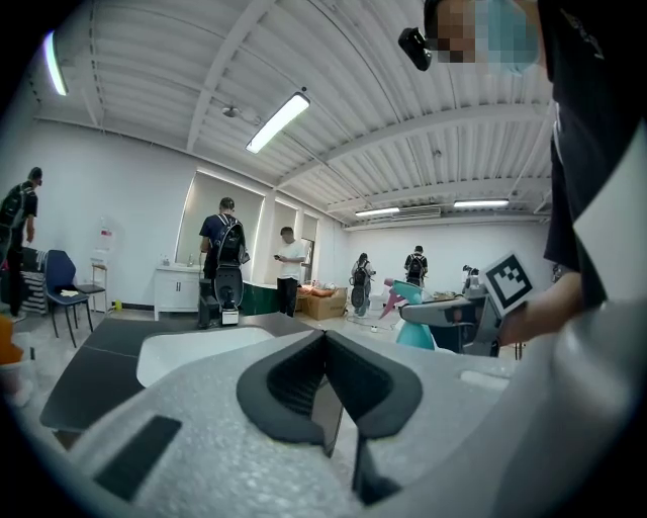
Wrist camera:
Operator: How far off is the surface at (186, 238) from whoever took this picture? No need to be exact. Tell me briefly.
Robot: Its depth is about 7 feet.
Operator: Work out how far the surface at (381, 173) is from the camera's viewpoint. No need to be exact. Tell me briefly.
Robot: Looks like 9 feet.
Operator: How much distance separates the camera from the surface at (365, 230)? No need to be exact. Tell me briefly.
Robot: 17 feet from the camera.
Operator: does the surface at (455, 239) sit further than 7 feet away from the lens
(Y/N)
Robot: Y
Operator: Depth reading at the surface at (338, 319)? No need to be exact. Tell me briefly.
Robot: It's 10 feet away.
Operator: What distance is the surface at (463, 226) from the camera at? No need to be exact. Tell me briefly.
Robot: It's 11 feet away.
